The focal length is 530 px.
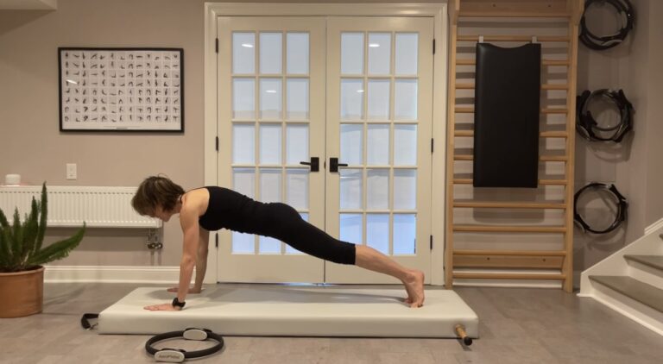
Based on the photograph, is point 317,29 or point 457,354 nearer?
point 457,354

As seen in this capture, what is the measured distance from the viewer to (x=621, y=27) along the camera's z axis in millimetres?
4047

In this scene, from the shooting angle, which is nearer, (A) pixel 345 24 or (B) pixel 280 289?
(B) pixel 280 289

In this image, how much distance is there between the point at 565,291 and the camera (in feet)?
13.1

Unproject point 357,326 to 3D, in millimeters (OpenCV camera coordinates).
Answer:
(137, 753, 2760)

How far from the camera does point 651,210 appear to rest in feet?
12.8

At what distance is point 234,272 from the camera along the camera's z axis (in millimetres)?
4141

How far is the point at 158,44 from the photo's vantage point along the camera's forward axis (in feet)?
13.5

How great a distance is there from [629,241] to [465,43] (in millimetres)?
1970

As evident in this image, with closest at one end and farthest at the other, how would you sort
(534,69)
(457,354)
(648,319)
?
(457,354) < (648,319) < (534,69)

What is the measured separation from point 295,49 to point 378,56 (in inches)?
25.3

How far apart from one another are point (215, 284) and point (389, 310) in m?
1.77

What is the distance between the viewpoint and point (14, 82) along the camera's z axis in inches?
163

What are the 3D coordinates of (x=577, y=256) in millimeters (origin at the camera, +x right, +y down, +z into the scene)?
(1929, 586, 4164)

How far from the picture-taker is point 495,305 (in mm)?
3527

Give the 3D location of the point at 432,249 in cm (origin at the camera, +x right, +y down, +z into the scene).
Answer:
(79, 53, 414)

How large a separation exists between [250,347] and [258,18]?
2549 mm

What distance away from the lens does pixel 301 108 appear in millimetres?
4125

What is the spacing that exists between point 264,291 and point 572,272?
239 cm

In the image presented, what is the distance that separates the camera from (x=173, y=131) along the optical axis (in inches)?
163

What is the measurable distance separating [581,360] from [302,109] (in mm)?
2567

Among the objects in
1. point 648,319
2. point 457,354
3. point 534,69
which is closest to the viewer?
point 457,354

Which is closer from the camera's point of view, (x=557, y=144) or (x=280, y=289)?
(x=280, y=289)
